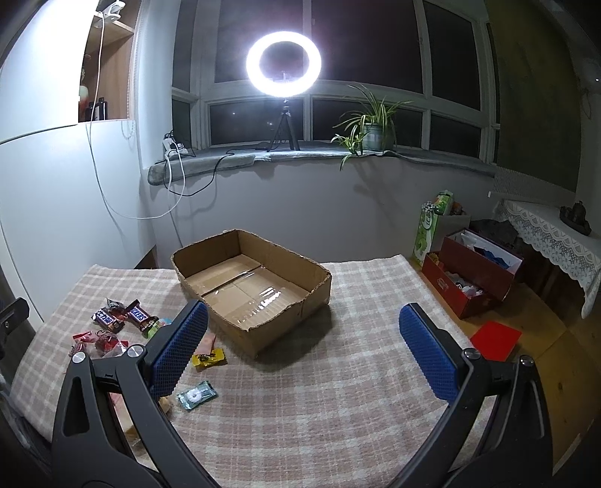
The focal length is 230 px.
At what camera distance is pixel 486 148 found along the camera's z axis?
1.432 m

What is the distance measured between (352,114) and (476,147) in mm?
1188

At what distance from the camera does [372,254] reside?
92.7 centimetres

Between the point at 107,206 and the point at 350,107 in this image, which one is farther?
the point at 350,107

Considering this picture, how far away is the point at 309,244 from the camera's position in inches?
34.69

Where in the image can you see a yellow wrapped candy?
(209, 359)

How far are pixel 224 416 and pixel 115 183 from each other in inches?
29.07

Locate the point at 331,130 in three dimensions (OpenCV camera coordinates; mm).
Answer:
(191, -706, 1411)

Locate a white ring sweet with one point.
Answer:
(197, 394)

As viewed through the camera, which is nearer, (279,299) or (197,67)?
(279,299)

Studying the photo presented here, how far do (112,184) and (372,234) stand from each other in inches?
37.82

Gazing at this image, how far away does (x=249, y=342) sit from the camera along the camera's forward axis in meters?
0.246

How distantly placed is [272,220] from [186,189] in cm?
34.2

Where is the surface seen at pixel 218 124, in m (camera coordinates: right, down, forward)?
(-0.562, -0.758, 1.353)

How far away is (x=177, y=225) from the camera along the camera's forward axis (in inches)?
31.93

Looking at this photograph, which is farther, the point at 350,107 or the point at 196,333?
the point at 350,107

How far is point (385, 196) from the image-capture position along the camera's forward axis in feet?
2.716

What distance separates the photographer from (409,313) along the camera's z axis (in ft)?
0.315

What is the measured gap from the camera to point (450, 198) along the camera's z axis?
767 millimetres

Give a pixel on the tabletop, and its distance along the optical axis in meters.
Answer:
[338,394], 0.218 meters
